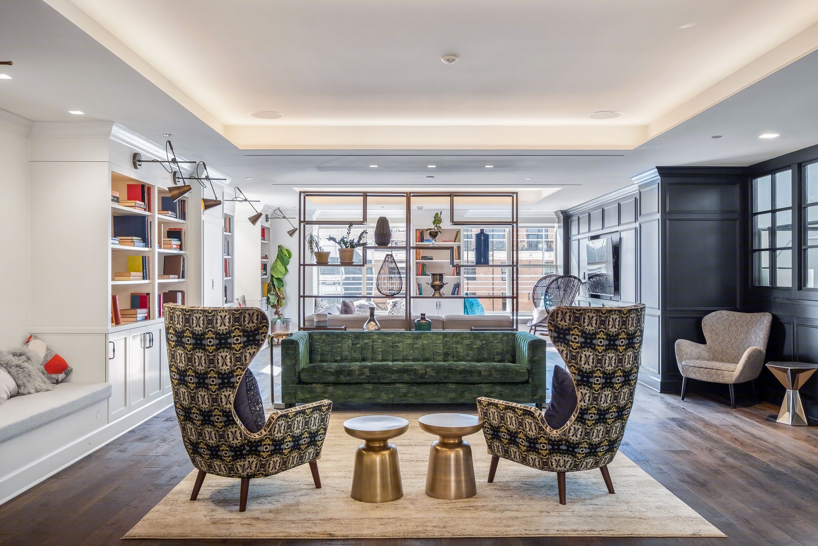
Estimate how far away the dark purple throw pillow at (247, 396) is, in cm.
298.8
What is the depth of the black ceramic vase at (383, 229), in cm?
548.4
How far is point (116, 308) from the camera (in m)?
4.53
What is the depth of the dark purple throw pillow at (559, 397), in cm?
311.5
